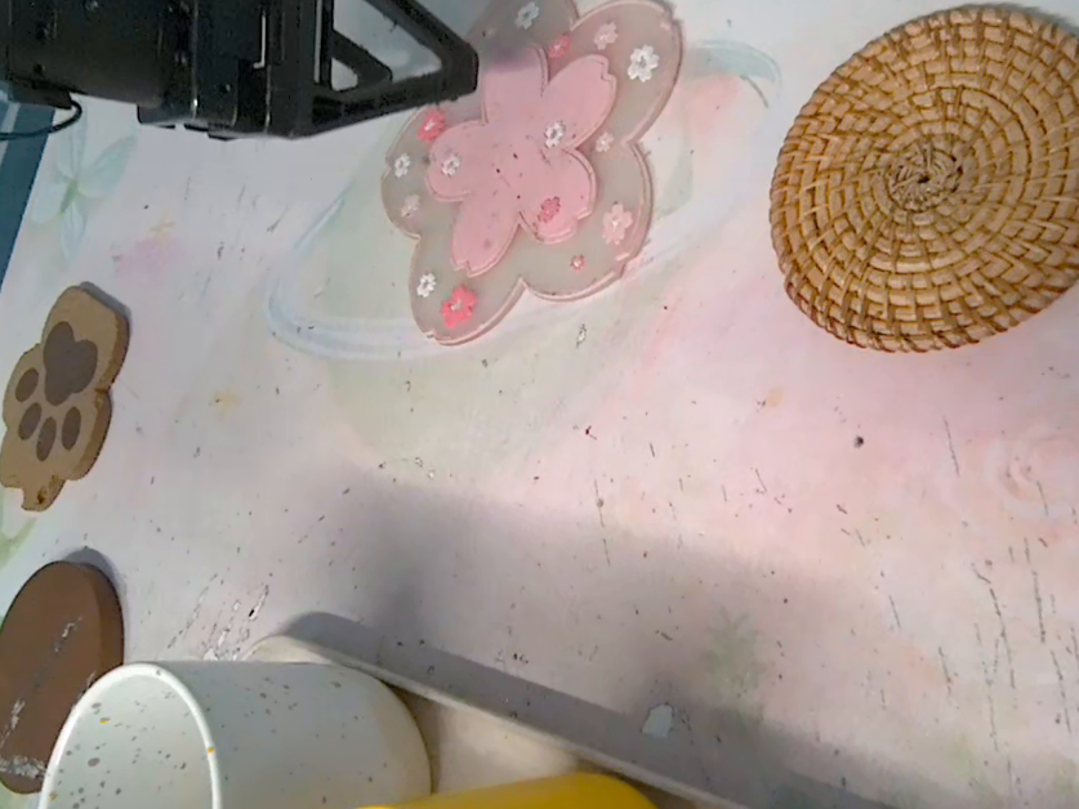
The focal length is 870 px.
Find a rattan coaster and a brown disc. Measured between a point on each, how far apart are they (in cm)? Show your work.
Rattan coaster: at (949, 177), depth ≈ 27.4 cm
Brown disc: at (54, 648), depth ≈ 45.4 cm
Gap across the image ≈ 44.2 cm
Depth gap = 45.4 − 27.4 = 18.0 cm
Straight-line distance = √(gap across the image² + depth gap²) = √(44.2² + 18.0²) = 47.7 cm
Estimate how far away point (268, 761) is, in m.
0.256
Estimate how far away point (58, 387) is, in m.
0.521
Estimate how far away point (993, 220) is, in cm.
26.3
